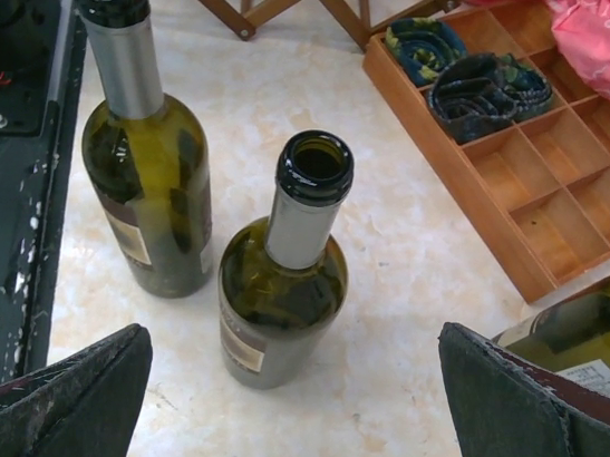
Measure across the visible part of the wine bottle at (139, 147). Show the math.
Actual size ≈ 7.1 cm
Endpoints: (82, 151), (207, 144)
Apparent size = sqrt((207 - 82)^2 + (151 - 144)^2) = 125 px
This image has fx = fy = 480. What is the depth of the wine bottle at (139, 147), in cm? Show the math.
Distance = focal length * actual size / apparent size = 480 * 7.1 / 125 = 27.3 cm
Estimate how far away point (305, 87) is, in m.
0.570
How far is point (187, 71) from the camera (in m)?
0.552
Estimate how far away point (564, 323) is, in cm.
32.0
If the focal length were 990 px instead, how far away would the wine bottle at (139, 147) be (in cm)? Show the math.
Distance = focal length * actual size / apparent size = 990 * 7.1 / 125 = 56.2 cm
